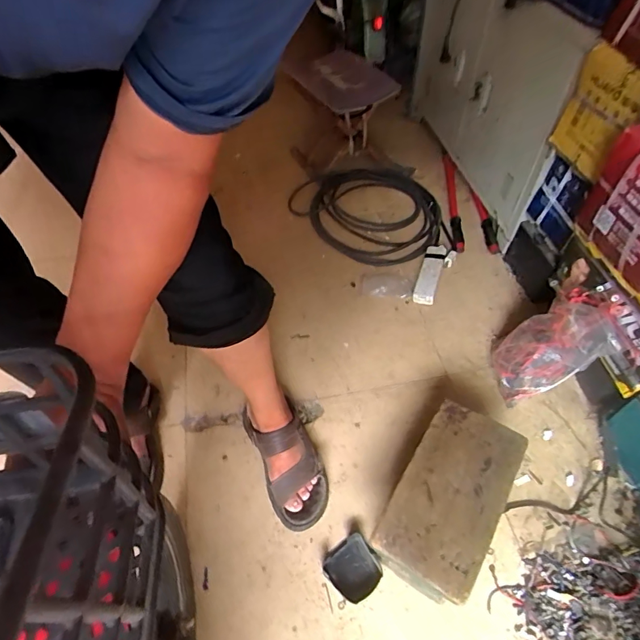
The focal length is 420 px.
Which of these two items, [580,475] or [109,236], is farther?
[580,475]

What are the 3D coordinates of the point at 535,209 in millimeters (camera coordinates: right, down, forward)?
(508, -260, 1001)

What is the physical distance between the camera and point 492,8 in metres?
1.051

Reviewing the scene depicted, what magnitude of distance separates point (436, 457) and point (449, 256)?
1.982ft

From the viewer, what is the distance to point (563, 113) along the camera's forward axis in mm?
841

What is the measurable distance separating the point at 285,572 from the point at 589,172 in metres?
0.925

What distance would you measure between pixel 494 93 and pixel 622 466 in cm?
92.7

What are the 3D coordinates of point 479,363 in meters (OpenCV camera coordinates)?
(0.371, 0.101, 0.990)

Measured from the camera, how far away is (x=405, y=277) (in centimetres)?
113.8

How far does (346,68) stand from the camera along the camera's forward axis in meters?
1.286

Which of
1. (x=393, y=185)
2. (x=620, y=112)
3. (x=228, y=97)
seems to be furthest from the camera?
(x=393, y=185)

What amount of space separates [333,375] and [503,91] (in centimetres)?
81.6

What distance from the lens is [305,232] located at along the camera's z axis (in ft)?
4.245

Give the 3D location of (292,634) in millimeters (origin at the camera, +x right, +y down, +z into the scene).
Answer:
(-46, 520, 703)

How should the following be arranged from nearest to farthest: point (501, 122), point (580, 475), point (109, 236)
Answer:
point (109, 236), point (580, 475), point (501, 122)

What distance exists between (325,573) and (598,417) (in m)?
0.682

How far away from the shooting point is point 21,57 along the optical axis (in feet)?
0.864

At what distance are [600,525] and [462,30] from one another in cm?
127.3

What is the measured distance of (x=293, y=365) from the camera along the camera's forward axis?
1.004m

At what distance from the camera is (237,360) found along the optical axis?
64.7 cm

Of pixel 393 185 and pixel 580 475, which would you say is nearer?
pixel 580 475

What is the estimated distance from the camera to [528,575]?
2.485ft

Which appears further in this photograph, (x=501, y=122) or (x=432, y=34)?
(x=432, y=34)
